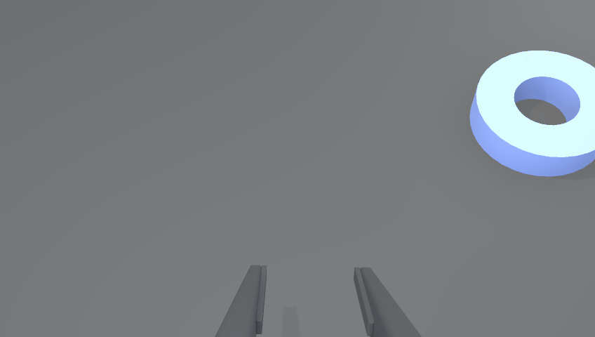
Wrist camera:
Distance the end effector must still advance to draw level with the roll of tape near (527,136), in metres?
Roughly 0.080 metres ahead of the tips.
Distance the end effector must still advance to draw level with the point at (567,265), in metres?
Roughly 0.045 metres ahead of the tips.
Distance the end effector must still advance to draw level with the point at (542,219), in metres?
Roughly 0.064 metres ahead of the tips.
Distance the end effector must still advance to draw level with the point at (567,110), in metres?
Roughly 0.104 metres ahead of the tips.
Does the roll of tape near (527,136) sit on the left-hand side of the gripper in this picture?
no
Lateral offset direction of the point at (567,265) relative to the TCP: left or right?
My answer: right.
